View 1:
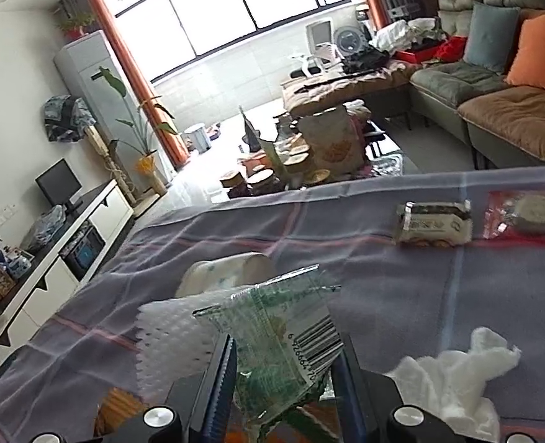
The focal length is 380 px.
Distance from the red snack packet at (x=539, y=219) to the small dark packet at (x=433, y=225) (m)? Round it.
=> About 0.08 metres.
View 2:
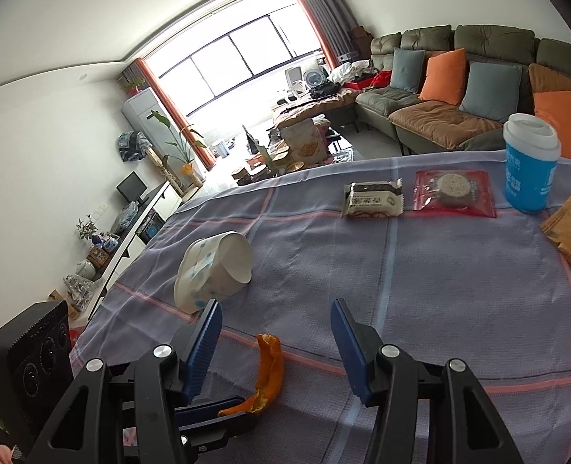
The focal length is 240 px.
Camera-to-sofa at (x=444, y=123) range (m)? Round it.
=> About 0.92 metres.
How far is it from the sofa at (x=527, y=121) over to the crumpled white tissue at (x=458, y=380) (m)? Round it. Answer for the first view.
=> About 1.22 metres.
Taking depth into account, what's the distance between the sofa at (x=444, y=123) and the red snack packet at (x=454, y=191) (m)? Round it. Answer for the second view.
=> About 1.09 metres.
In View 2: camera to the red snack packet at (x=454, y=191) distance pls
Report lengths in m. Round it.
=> About 0.18 metres.
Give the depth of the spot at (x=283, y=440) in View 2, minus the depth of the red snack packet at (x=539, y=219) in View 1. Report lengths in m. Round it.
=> -0.13 metres.
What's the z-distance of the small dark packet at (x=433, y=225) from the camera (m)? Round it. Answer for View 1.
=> About 0.27 metres.
